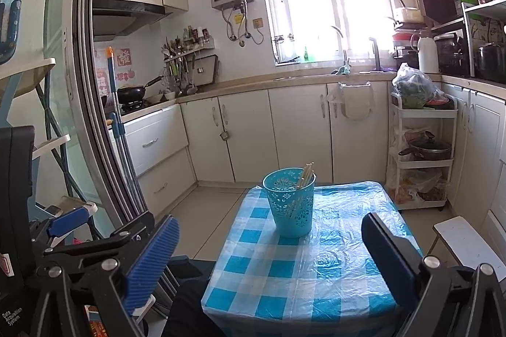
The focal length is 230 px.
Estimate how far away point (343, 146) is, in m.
1.35
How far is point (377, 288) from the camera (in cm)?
35.6
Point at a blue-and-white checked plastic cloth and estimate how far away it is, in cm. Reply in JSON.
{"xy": [314, 295], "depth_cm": 38.1}
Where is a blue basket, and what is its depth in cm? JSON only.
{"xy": [292, 206], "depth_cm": 52.5}
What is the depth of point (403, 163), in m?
1.03
